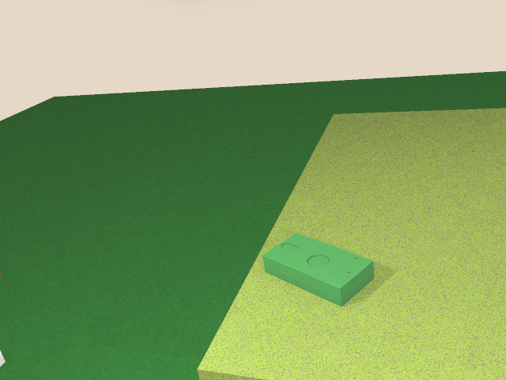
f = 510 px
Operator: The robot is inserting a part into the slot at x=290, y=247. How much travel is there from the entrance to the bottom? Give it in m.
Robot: 0.003 m
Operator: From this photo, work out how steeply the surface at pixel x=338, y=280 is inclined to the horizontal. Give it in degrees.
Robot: 0°
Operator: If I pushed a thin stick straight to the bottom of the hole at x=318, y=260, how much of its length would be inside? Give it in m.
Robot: 0.004 m
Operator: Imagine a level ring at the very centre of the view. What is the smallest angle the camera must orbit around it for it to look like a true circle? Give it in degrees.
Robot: 65°
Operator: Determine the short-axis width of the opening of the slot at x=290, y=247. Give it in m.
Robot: 0.025 m
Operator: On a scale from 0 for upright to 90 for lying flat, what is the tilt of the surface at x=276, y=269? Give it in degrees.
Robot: 0°
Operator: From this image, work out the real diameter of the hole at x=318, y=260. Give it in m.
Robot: 0.050 m
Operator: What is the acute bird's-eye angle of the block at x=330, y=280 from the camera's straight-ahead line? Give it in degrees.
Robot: 41°
